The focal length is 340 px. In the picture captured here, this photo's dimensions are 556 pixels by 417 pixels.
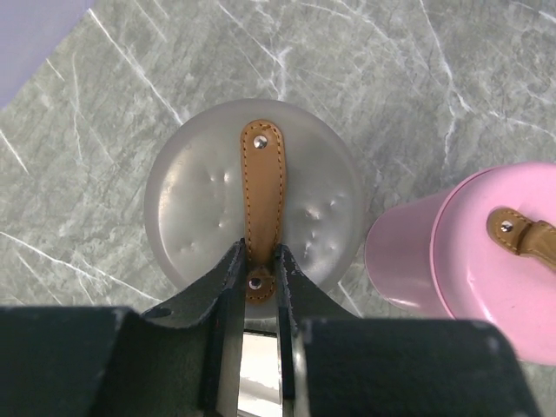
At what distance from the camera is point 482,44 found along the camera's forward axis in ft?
1.19

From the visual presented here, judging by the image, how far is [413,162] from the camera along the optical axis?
34.4 cm

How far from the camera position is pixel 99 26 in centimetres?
35.2

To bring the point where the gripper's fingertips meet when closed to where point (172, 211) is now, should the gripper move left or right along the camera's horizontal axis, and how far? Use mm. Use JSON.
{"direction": "left", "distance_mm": 41}

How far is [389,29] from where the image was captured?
0.36m

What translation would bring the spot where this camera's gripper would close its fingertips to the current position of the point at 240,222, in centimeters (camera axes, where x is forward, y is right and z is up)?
(0.2, -1.0, 1.2)

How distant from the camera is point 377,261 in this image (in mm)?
301

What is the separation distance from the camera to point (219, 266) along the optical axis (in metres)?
0.11

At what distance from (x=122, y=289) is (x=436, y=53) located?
40.1 cm

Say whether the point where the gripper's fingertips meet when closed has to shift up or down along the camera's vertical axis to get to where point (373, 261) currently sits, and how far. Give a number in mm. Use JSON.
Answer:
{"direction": "down", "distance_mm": 29}

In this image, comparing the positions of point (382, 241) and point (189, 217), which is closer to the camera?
point (189, 217)

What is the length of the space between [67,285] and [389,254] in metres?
0.30

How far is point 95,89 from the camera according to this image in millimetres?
344

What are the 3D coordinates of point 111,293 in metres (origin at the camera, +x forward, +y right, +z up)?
(0.321, -0.157, -0.078)

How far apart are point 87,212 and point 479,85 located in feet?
1.38

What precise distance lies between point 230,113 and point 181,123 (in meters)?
0.21

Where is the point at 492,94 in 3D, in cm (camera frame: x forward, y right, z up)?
(35.5, 22.7, 12.3)

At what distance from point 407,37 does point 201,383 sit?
399 mm

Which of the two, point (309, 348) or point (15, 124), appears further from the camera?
point (15, 124)

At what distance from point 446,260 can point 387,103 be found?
0.22 metres

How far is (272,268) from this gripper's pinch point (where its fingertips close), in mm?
8

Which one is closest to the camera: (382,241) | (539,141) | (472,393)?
(472,393)

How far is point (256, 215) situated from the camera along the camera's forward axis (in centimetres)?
14.4

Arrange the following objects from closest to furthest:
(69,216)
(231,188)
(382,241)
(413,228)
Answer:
(231,188)
(413,228)
(382,241)
(69,216)

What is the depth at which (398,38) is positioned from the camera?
360 millimetres

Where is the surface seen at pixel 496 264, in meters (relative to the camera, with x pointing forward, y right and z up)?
(0.169, 0.110, -0.027)
